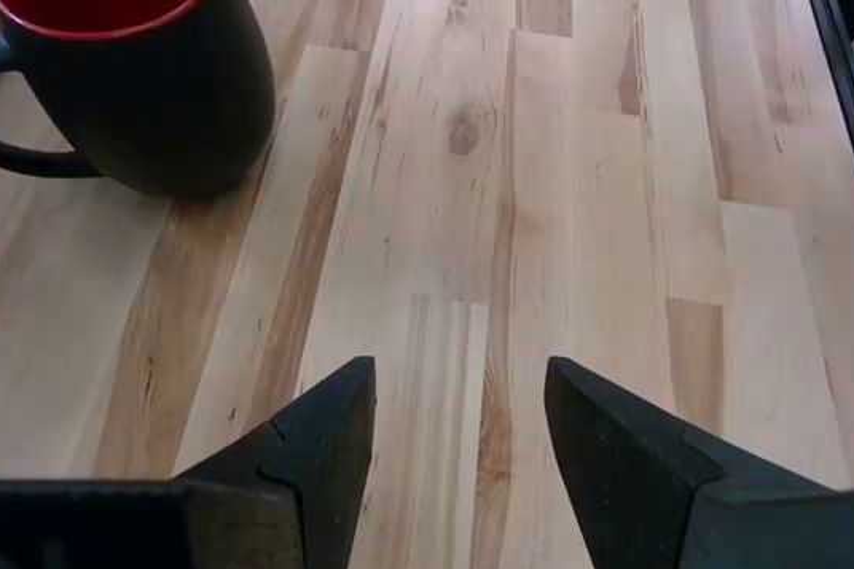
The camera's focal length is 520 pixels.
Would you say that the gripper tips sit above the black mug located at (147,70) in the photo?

No.

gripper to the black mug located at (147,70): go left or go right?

Left.

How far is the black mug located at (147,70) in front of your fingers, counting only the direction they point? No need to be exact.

About 0.12m.

